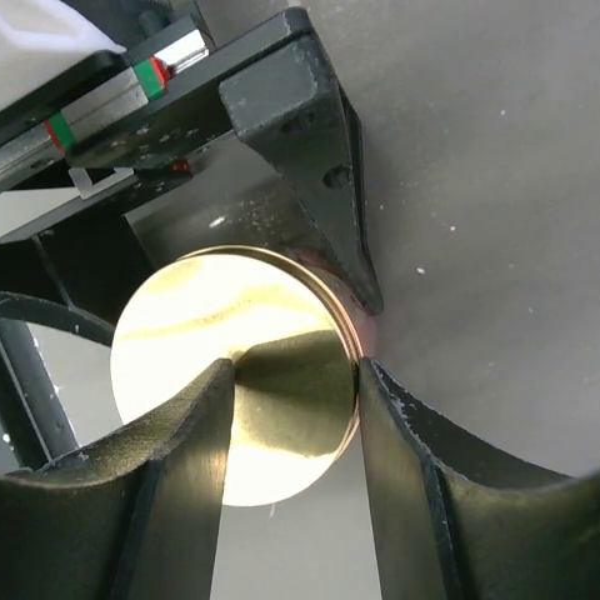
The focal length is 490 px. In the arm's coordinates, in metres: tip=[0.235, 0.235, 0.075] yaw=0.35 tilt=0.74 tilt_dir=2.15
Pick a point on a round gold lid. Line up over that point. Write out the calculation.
Round gold lid: at (249, 306)
Spot straight below the gripper: (296, 370)
Gap right in the picture ~ -0.013 m
Gap up in the picture ~ 0.020 m
Picture right, in the arm's axes = (cos(yaw), sin(yaw)) = (cos(0.35), sin(0.35)) = (0.939, 0.343)
Picture up, in the arm's axes = (-sin(yaw), cos(yaw)) = (-0.343, 0.939)
Move = gap right * picture right + gap up * picture up = -0.013 * (0.939, 0.343) + 0.020 * (-0.343, 0.939) = (-0.019, 0.014) m
Target = tip + move = (0.235, 0.235) + (-0.019, 0.014) = (0.216, 0.249) m
Length of the move = sqrt((-0.019)**2 + 0.014**2) = 0.024 m
Already lined up (within 0.02 m)? 0.024 >= 0.02, so no
